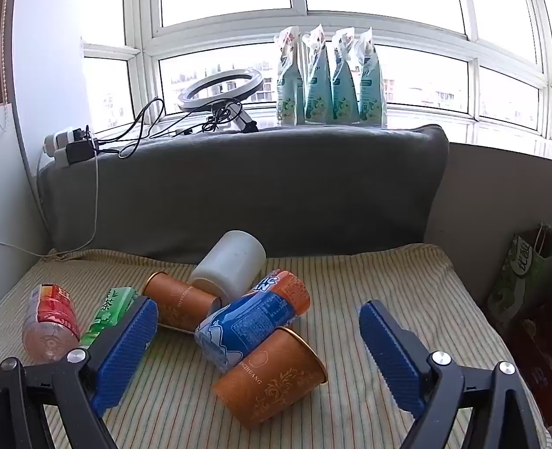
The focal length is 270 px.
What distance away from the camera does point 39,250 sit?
0.471m

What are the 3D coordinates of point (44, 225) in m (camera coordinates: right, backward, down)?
(-0.586, -0.497, 0.001)

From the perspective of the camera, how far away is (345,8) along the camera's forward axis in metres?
0.879

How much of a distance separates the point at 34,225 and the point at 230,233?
533 mm

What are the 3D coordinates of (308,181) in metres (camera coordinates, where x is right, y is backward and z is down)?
(0.053, -0.426, -0.068)

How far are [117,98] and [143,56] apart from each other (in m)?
0.251

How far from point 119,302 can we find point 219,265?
13.4cm

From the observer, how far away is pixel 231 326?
0.238 m

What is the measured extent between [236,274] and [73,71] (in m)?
0.787

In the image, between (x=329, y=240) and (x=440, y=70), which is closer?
(x=329, y=240)

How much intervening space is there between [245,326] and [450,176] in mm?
435

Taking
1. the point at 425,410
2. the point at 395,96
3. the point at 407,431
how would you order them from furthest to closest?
the point at 395,96
the point at 407,431
the point at 425,410

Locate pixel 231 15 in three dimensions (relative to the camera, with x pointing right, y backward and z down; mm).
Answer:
(-169, -880, -893)

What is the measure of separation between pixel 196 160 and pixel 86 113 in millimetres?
562

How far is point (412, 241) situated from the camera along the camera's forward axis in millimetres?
471

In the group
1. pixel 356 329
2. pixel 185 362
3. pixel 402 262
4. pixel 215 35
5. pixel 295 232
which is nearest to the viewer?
pixel 185 362

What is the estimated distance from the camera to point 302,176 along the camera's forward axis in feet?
1.388

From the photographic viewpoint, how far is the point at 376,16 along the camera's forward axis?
2.824 feet

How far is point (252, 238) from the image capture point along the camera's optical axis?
0.369m

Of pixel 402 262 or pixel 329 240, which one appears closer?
pixel 402 262

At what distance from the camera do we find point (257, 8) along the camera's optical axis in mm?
884

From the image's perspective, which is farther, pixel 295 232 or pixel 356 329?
pixel 295 232

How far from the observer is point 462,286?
33.0 centimetres
